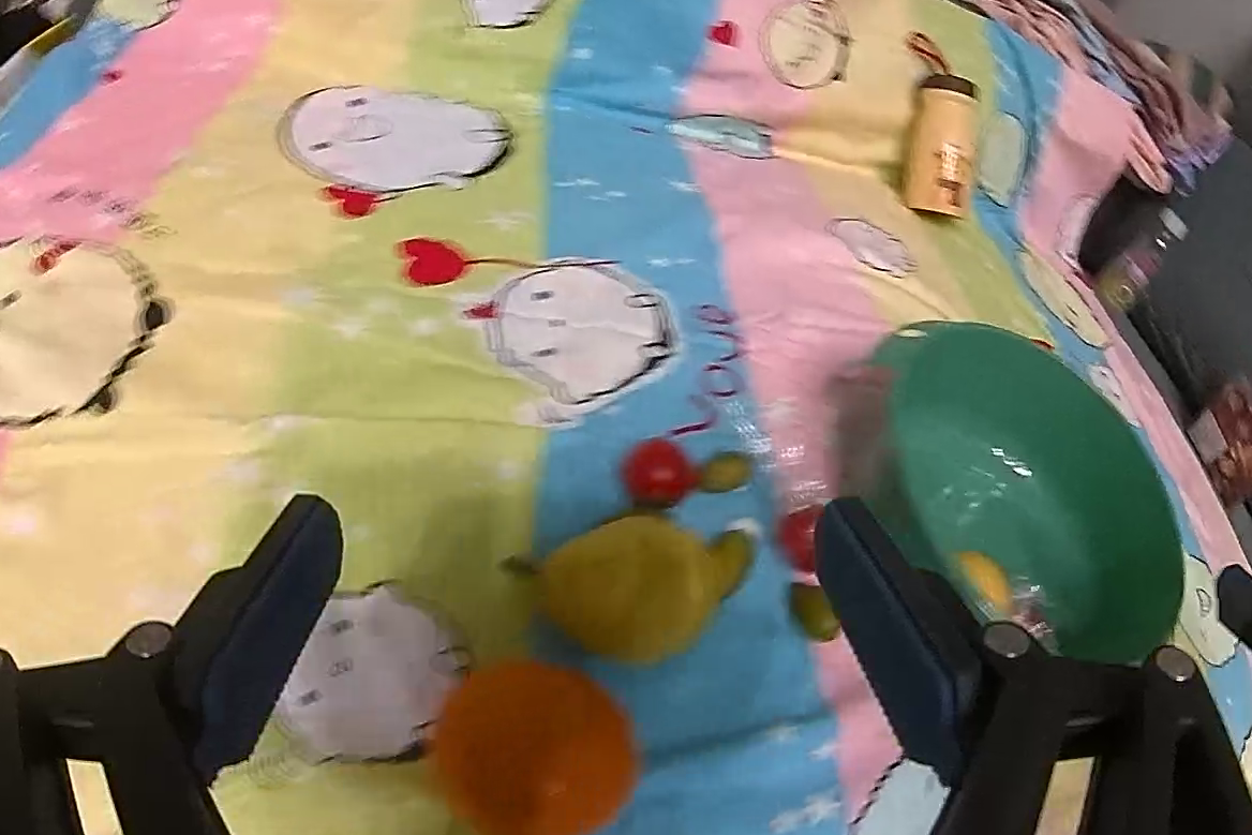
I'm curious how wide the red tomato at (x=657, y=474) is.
The red tomato at (x=657, y=474): about 29 mm.
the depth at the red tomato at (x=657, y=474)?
Around 272 mm.
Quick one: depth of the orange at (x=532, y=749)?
Its depth is about 156 mm.
